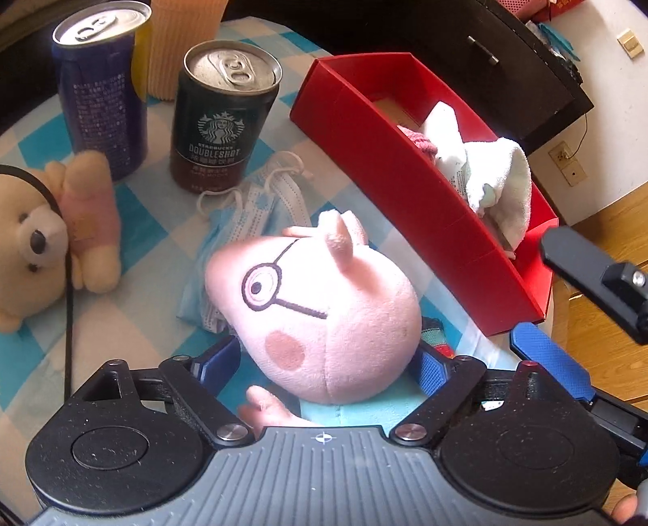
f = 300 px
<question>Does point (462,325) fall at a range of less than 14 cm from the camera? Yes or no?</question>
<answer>no</answer>
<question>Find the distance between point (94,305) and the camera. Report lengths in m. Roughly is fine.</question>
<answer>Approximately 0.14 m.</answer>
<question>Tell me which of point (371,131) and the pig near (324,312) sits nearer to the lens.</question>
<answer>The pig near (324,312) is closest.</answer>
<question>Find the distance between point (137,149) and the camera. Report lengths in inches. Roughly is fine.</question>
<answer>6 in or so.</answer>
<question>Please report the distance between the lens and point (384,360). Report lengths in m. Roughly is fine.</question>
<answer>Point (384,360) sits about 0.10 m away.</answer>
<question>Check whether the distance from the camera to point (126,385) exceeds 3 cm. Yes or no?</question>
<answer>yes</answer>
